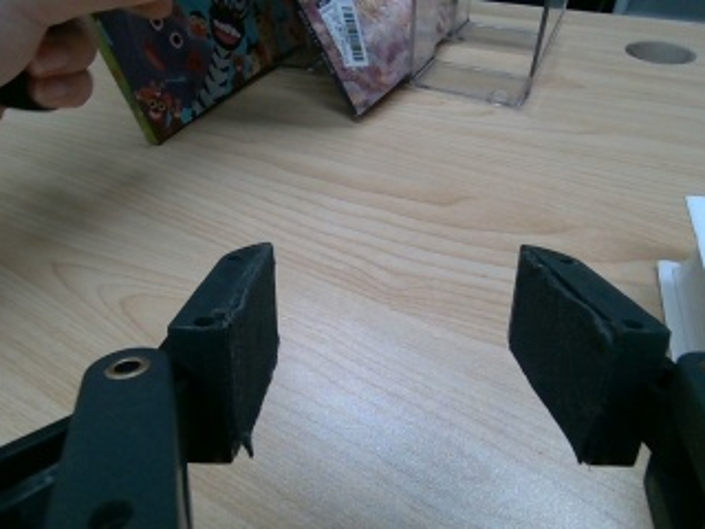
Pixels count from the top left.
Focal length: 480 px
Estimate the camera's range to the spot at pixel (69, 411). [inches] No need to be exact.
6
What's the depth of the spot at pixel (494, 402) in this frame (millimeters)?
160
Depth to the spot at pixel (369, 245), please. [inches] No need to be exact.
9
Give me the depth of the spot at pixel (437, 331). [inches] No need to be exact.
7
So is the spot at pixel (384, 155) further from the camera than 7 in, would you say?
yes
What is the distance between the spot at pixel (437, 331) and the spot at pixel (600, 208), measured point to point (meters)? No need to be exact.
0.11
